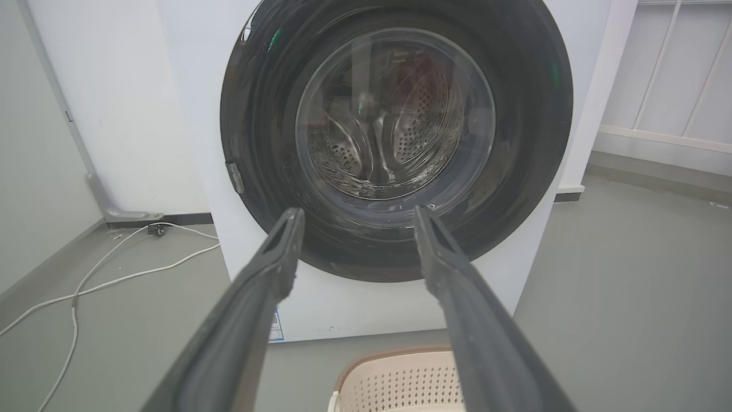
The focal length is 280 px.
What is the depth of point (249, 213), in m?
0.47
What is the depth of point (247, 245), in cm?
49.6
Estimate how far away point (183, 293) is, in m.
0.81
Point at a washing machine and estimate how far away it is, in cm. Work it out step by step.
Position in the image: (374, 107)
Opposite edges: (199, 170), (560, 170)
Span in pixels = 560 - 199 = 361 px
Actual span ~ 54.8 cm
Distance = focal length * actual span / span in pixels = 280 * 54.8 / 361 = 42.5 cm
